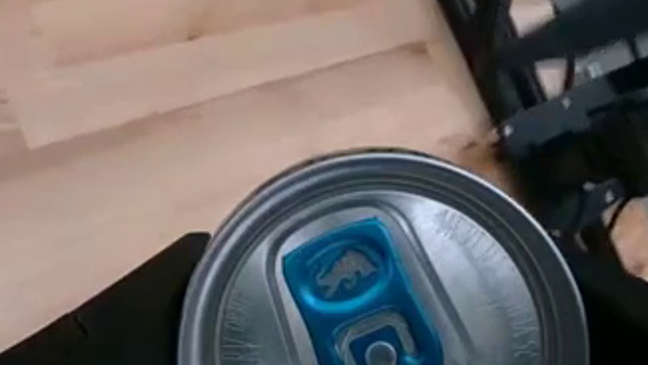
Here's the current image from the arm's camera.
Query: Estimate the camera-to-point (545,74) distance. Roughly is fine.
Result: 0.68 m
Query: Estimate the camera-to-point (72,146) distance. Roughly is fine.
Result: 0.40 m
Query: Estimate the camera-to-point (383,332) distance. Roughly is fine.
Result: 0.08 m
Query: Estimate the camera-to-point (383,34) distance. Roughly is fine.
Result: 0.58 m
